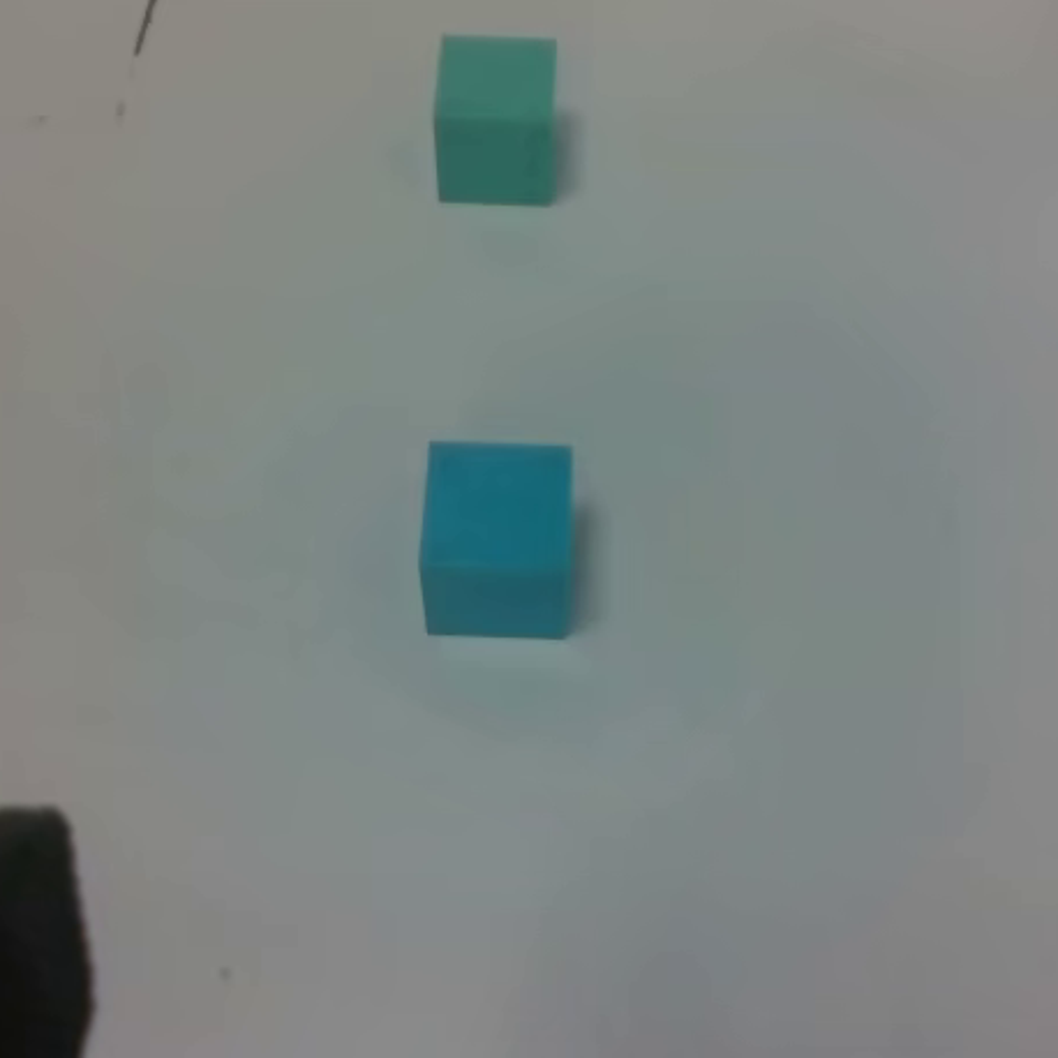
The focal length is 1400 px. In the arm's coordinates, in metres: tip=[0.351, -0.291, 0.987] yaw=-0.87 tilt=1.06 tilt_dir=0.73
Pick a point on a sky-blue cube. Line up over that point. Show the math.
Sky-blue cube: pixel (500, 539)
Where the gripper would land: below the image
Gap right in the image ≈ -0.009 m
Gap up in the image ≈ 0.174 m
Image right, in the arm's axes = (cos(yaw), sin(yaw)) = (cos(-0.87), sin(-0.87)) = (0.645, -0.764)
Image up, in the arm's axes = (-sin(yaw), cos(yaw)) = (0.764, 0.645)
Move = gap right × image right + gap up × image up = -0.009 × (0.645, -0.764) + 0.174 × (0.764, 0.645) = (0.127, 0.119) m
Target = tip + move = (0.351, -0.291) + (0.127, 0.119) = (0.478, -0.172) m
Distance to move = √(0.127² + 0.119²) = 0.174 m
Lined up already (within 0.02 m)? 0.174 ≥ 0.02, so no
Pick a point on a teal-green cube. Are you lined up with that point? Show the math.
Teal-green cube: pixel (500, 118)
Where the gripper would land: below the image
Gap right in the image ≈ -0.007 m
Gap up in the image ≈ 0.345 m
Image right, in the arm's axes = (cos(yaw), sin(yaw)) = (cos(-0.87), sin(-0.87)) = (0.645, -0.764)
Image up, in the arm's axes = (-sin(yaw), cos(yaw)) = (0.764, 0.645)
Move = gap right × image right + gap up × image up = -0.007 × (0.645, -0.764) + 0.345 × (0.764, 0.645) = (0.259, 0.228) m
Target = tip + move = (0.351, -0.291) + (0.259, 0.228) = (0.610, -0.063) m
Distance to move = √(0.259² + 0.228²) = 0.345 m
Lined up (within 0.02 m)? 0.345 ≥ 0.02, so no
